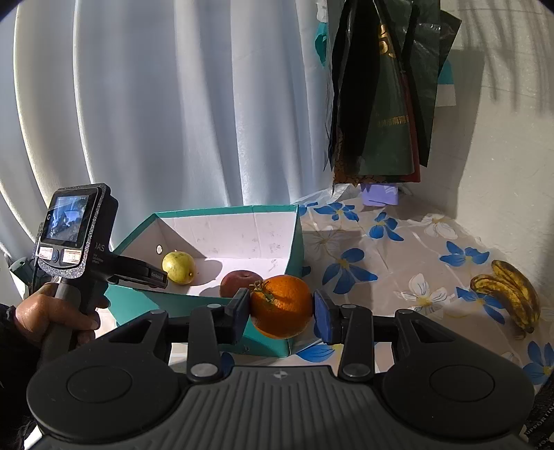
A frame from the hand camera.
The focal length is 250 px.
The distance between the lens and the flowered tablecloth at (398, 263) is 41.2cm.
The straight-line distance between the flowered tablecloth at (398, 263) and the surface at (367, 111) is 25.8cm.
Looking through the camera, the surface at (411, 417) is about 3.7cm away.
The pale curtain at (173, 121) is at a depth of 47.5cm.
The depth of the surface at (205, 59) is 42.3cm.
From where the picture was taken, the surface at (385, 201) is about 45.2cm away.
The range from the camera to the surface at (367, 111) is 35.0cm.
The scene depth at the surface at (275, 216) is 42.8cm.
